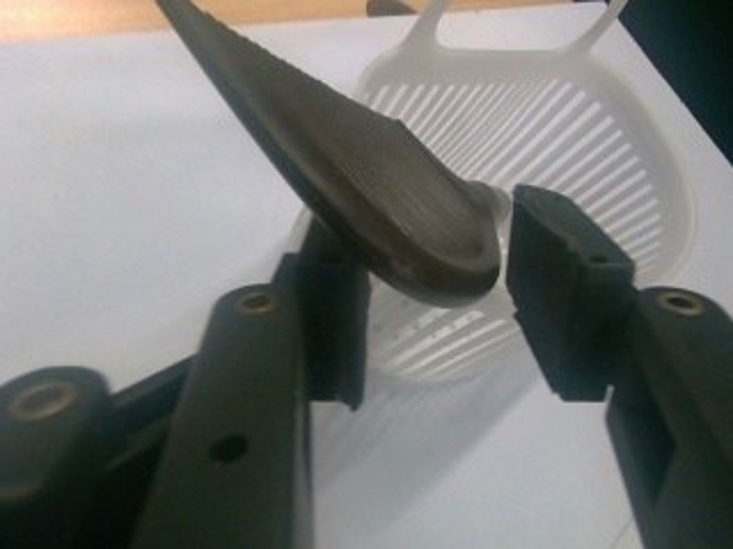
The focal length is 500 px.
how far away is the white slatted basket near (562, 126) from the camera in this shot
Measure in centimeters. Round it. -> 21
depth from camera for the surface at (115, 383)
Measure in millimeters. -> 165
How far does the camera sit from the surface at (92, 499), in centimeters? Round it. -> 6
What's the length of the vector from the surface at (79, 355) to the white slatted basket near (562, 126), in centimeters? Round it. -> 20
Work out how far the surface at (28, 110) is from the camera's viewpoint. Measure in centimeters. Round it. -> 19
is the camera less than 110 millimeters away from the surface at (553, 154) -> No
